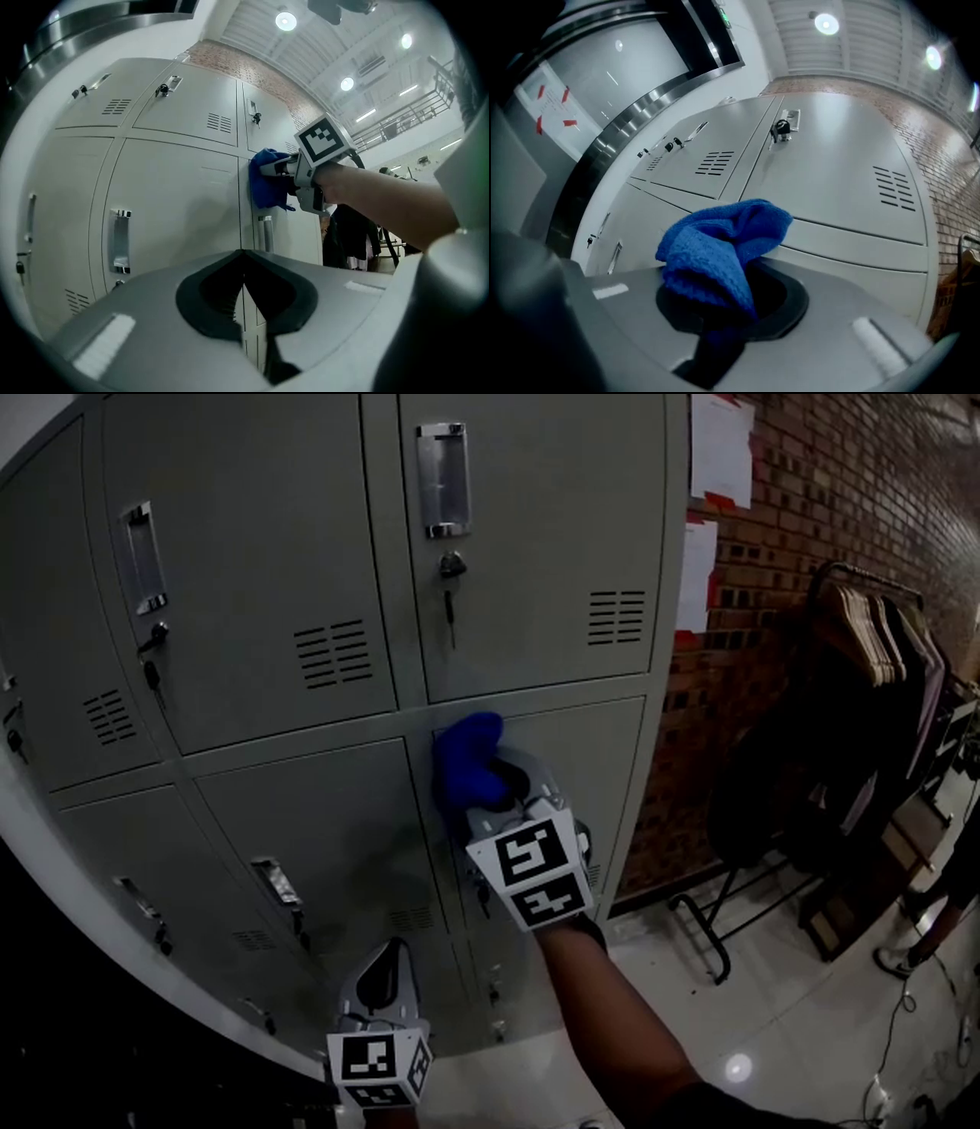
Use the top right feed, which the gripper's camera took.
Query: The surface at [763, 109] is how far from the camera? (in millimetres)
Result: 279 millimetres
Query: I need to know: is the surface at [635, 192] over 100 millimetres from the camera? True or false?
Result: true
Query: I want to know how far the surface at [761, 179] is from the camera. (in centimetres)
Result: 15 centimetres
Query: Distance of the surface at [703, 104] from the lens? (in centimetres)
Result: 76 centimetres
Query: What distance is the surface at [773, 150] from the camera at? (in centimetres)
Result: 18 centimetres
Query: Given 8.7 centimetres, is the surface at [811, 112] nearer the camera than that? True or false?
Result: false
